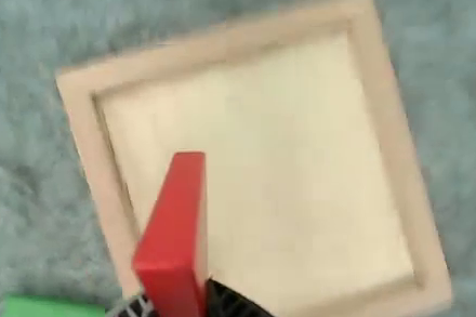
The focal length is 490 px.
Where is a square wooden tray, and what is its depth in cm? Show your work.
Location: (394, 207)
Edges: (104, 233), (414, 144)
Span in the image = √((414 - 104)² + (233 - 144)²) = 323 px
Actual span ≈ 10.7 cm
Distance = focal length × actual span / span in the image = 490 × 10.7 / 323 = 16.2 cm
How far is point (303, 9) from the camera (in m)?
0.164
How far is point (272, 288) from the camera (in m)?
0.175
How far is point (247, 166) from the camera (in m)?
0.170
